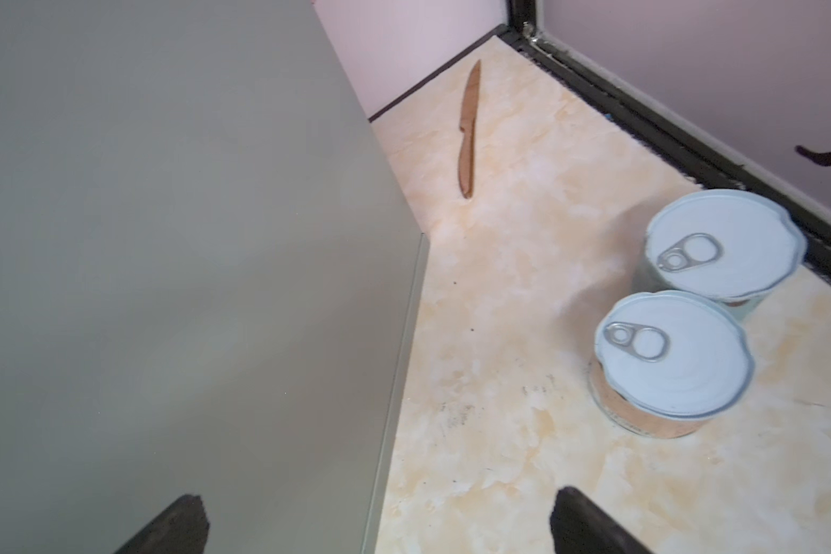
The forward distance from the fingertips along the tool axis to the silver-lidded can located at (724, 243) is 151 mm.
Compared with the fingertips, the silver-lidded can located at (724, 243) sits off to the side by 219 mm to the right.
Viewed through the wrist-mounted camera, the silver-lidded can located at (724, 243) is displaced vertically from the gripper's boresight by 19 mm up.
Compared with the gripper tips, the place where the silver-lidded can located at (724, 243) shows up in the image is higher.
